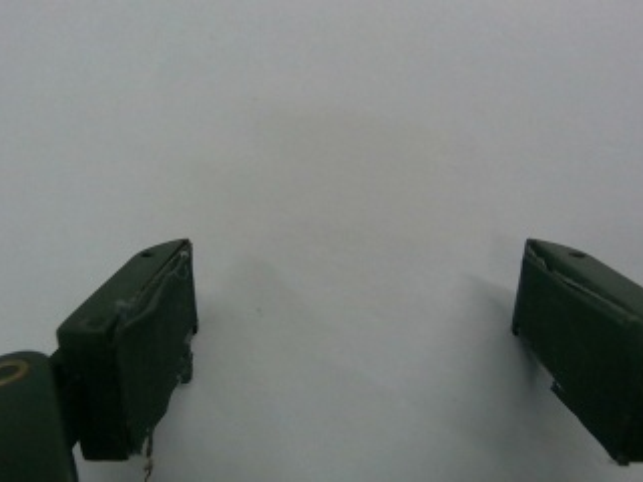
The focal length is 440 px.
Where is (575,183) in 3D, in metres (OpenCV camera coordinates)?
(0.074, -0.017, 0.127)

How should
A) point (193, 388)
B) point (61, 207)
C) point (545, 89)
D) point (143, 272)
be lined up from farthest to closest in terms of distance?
point (545, 89) → point (61, 207) → point (193, 388) → point (143, 272)

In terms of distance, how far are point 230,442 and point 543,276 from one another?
0.236 ft

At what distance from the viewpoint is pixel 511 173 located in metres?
0.13

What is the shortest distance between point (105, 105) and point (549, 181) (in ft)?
0.47

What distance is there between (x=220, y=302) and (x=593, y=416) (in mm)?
80

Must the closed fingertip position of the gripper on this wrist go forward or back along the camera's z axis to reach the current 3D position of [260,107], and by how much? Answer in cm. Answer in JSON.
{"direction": "forward", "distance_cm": 3.1}

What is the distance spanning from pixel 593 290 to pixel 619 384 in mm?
15

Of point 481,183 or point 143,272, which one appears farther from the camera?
point 481,183

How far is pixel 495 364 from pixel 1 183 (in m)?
0.15

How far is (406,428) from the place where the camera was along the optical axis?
9.4cm

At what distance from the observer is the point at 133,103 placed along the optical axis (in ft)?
0.47

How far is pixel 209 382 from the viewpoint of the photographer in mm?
99

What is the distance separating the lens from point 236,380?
99 millimetres

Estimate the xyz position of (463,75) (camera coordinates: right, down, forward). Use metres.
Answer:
(0.049, -0.057, 0.151)

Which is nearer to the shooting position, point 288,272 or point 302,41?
point 288,272

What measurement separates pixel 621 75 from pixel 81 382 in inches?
7.20

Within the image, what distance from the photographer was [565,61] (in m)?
0.16

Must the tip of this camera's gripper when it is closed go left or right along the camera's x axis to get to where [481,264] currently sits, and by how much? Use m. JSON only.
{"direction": "right", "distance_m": 0.034}

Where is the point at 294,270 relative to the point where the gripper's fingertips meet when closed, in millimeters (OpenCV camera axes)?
(-15, -1, 1)

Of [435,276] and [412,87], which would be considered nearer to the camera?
[435,276]

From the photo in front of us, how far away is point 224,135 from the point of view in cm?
13.6

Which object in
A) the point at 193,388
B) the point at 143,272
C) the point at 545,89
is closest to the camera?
the point at 143,272

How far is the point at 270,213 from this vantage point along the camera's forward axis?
122mm

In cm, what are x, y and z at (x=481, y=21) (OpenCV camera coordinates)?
(6.1, -8.4, 16.7)

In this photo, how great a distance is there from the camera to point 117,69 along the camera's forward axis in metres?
0.15

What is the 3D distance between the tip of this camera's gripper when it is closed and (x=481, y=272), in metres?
0.03
